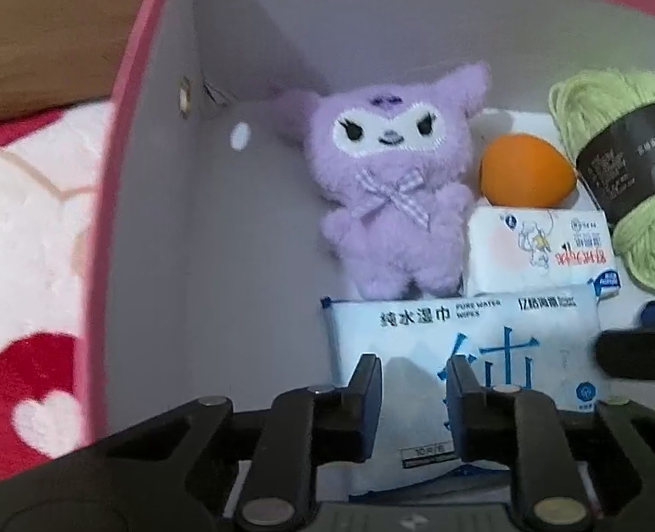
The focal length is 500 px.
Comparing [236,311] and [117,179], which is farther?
[236,311]

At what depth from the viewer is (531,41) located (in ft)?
0.700

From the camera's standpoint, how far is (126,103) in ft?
0.398

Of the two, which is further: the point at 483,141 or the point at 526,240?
the point at 483,141

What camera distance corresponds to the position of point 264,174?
0.777 feet

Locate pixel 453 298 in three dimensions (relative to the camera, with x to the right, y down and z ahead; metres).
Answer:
(0.050, 0.013, 0.194)

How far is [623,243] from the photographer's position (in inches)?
8.35

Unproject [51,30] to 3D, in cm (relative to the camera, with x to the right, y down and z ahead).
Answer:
(-14.3, -11.3, 20.1)

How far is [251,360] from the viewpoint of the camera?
0.201 m

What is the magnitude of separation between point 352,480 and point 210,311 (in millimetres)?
89

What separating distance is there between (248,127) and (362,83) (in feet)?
0.204

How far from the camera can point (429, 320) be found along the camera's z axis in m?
0.192

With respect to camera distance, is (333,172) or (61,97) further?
(61,97)

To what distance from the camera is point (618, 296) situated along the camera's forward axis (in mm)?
226

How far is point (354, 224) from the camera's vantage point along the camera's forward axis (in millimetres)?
201

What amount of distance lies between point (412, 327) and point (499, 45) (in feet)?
0.470

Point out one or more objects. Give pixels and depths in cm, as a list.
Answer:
- purple plush toy (386, 173): 20.2 cm
- small tissue pack (539, 246): 21.1 cm
- orange egg-shaped sponge (523, 173): 21.7 cm
- white-and-blue wet wipes pack (473, 333): 18.9 cm
